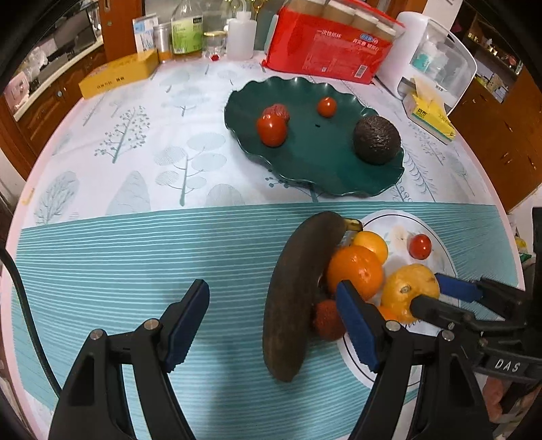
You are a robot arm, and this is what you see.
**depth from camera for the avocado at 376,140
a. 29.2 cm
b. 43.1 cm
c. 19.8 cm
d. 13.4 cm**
c

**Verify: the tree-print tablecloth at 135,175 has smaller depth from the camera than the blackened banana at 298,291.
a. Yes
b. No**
b

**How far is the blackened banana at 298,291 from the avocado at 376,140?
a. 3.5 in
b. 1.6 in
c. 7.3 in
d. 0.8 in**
c

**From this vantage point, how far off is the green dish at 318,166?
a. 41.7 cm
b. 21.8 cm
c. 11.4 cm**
b

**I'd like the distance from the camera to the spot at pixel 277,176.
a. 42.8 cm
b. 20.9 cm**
b

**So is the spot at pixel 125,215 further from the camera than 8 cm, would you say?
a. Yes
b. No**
a

